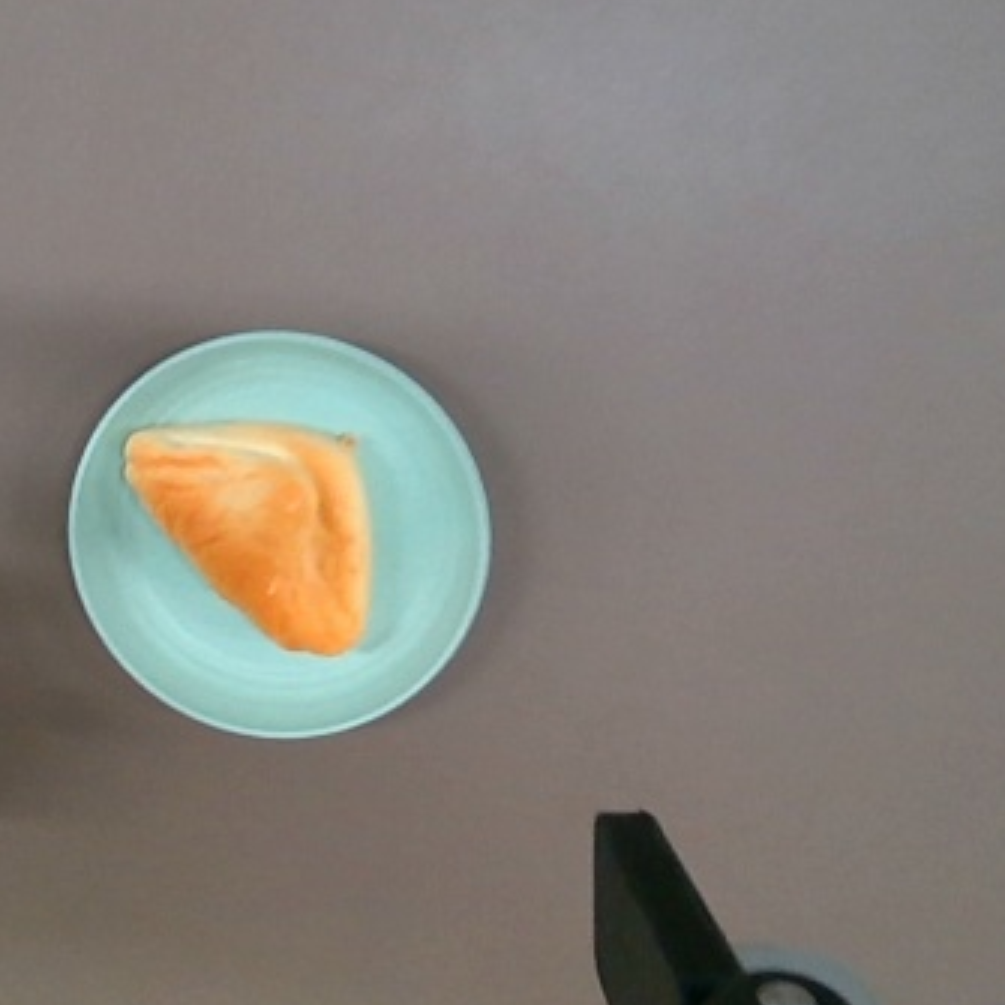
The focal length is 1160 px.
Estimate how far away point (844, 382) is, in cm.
54.4
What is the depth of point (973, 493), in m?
0.55
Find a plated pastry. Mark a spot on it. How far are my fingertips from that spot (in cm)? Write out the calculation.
Where the fingertips would meet: pixel (264, 808), depth ≈ 15.5 cm
Plated pastry: pixel (256, 535), depth ≈ 52.4 cm
Forward = object depth - fingertip depth = 52.4 - 15.5 = 36.9 cm
Right of the fingertips ≈ -2.7 cm
Down from the fingertips ≈ 0.3 cm
Total distance = √(forward² + right² + down²) = √(36.9² + (-2.7)² + 0.3²) = 37.0 cm
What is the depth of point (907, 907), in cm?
58.7
